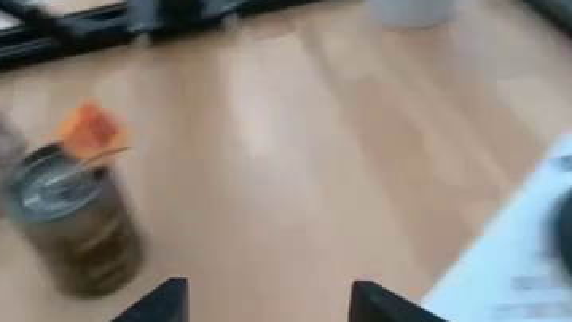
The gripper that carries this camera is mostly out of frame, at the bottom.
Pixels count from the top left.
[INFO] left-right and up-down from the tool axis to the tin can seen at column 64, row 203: 0.11 m left; 0.05 m down
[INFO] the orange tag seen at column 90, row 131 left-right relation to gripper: Left
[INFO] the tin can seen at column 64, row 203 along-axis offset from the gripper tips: 0.21 m
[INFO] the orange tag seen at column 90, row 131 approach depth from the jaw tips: 0.25 m
